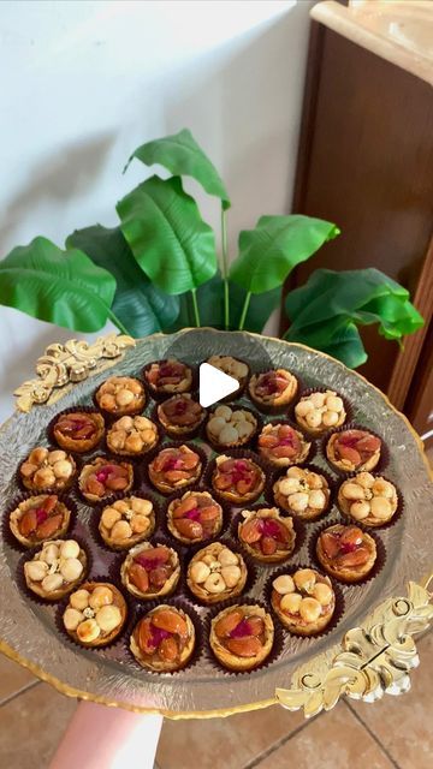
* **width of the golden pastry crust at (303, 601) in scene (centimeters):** 4.3
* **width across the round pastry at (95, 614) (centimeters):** 4.3
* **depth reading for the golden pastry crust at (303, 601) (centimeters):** 68.5
